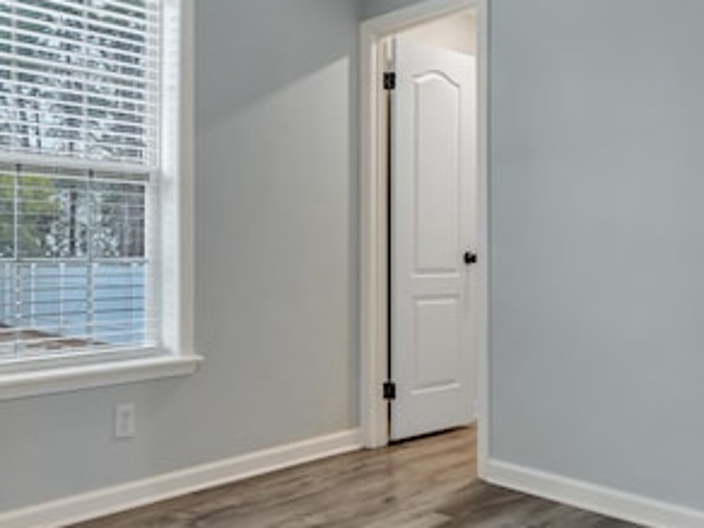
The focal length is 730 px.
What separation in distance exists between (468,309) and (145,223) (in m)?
2.05

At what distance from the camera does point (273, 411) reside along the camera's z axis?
3443 millimetres

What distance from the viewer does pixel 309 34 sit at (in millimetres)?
3583

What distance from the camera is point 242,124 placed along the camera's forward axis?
3.28 m

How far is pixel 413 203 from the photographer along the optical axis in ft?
13.0

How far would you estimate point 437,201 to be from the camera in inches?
161

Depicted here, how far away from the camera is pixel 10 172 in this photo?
8.49ft

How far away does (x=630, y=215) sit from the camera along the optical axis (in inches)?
114

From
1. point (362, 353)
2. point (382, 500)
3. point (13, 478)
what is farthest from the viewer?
point (362, 353)

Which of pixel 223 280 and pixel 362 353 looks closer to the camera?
pixel 223 280

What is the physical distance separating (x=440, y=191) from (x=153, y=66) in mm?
1761

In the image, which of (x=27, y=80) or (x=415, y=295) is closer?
(x=27, y=80)

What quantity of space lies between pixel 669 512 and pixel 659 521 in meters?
0.05

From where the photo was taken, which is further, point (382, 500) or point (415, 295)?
point (415, 295)

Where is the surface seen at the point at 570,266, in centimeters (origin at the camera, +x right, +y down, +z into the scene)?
(90, 1, 308)

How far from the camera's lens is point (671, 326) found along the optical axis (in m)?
2.80

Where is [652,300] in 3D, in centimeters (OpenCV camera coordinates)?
(113, 14, 284)

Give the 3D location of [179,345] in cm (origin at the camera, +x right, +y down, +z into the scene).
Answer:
(-74, 35, 307)

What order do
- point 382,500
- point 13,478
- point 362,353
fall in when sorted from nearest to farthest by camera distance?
point 13,478
point 382,500
point 362,353

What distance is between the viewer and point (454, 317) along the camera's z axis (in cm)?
420

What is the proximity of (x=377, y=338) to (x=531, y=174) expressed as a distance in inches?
47.8

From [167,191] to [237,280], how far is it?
0.52 metres

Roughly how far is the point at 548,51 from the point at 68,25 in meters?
1.96
